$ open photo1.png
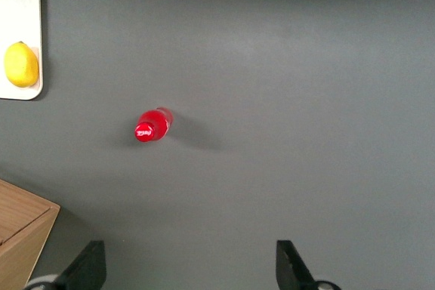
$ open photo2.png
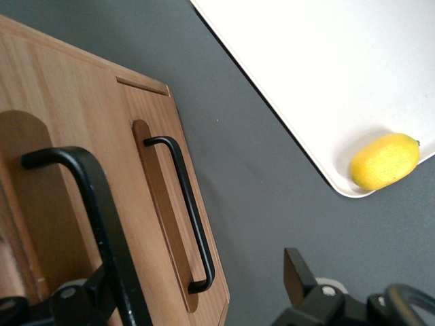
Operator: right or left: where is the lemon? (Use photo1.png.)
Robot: Left
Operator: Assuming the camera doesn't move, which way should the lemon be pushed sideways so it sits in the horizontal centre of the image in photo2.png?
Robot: Left
